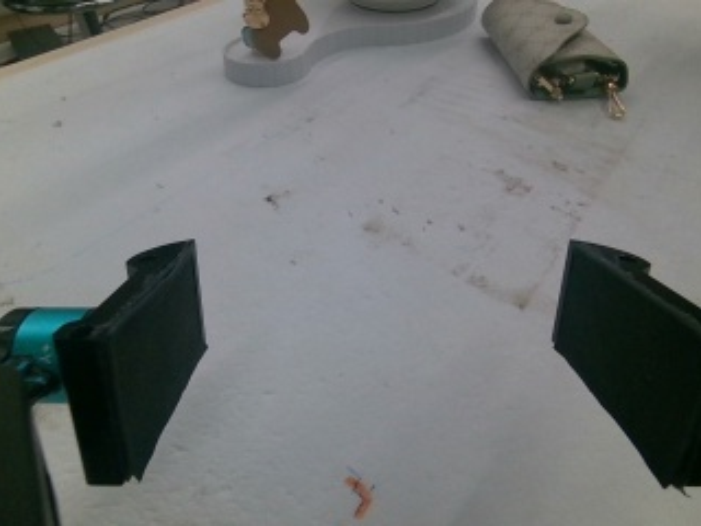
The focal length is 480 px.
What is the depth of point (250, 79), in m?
0.306
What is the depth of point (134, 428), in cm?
7.4
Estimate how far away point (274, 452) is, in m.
0.139
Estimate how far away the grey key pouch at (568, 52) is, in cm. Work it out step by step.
True span ≈ 7.7 cm
Endpoints: (495, 45), (619, 57)
Apparent span = √((619 − 495)² + (57 − 45)²) = 125 px
Depth = focal length × true span ÷ apparent span = 480 × 7.7 ÷ 125 = 29.6 cm
